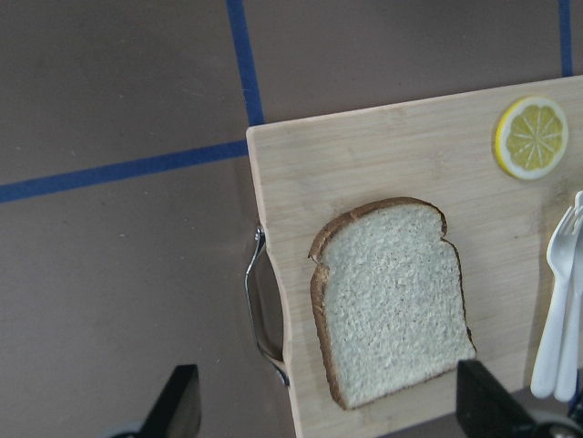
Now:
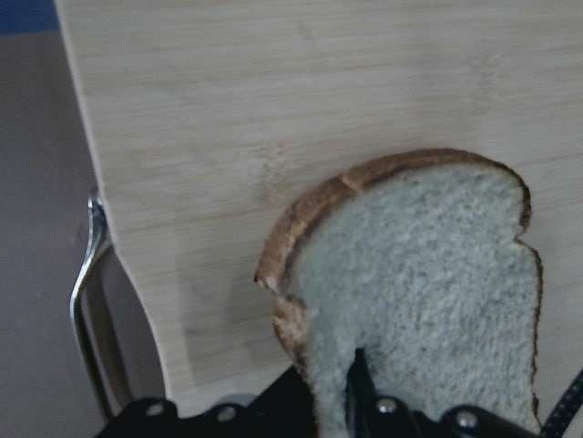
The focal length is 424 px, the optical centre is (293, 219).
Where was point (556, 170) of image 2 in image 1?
[481, 204]
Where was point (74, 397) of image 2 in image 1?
[239, 330]
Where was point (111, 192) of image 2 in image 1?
[269, 225]
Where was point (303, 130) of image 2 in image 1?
[352, 193]
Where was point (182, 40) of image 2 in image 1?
[300, 158]
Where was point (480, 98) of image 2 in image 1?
[436, 172]
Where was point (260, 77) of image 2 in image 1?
[332, 171]
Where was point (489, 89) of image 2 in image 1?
[440, 167]
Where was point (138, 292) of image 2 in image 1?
[278, 271]
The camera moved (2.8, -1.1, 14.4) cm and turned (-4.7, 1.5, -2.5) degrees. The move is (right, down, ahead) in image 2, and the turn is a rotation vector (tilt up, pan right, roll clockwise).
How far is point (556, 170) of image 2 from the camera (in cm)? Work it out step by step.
In image 1: (481, 204)
Lens distortion: small
Corrected for the turn = (481, 204) rotated by (4.7, -1.5, 2.5) degrees = (470, 177)
Parallax in x = 470 - 556 = -86 px
Pixels from centre = 470 - 293 = 177 px
Depth = (focal length * move right - pixels from centre * move ahead) / parallax = (424 * 2.8 - 177 * 14.4) / (-86) = (1187.2 - 2548.8) / (-86) = -1361.6 / (-86) = 15.8 cm
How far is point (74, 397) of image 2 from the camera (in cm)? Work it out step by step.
In image 1: (239, 330)
Lens distortion: small
Corrected for the turn = (239, 330) rotated by (4.7, -1.5, 2.5) degrees = (225, 291)
Parallax in x = 225 - 74 = 151 px
Pixels from centre = 225 - 293 = -68 px
Depth = (focal length * move right - pixels from centre * move ahead) / parallax = (424 * 2.8 - (-68) * 14.4) / 151 = (1187.2 - (-979.2)) / 151 = 2166.4 / 151 = 14.3 cm
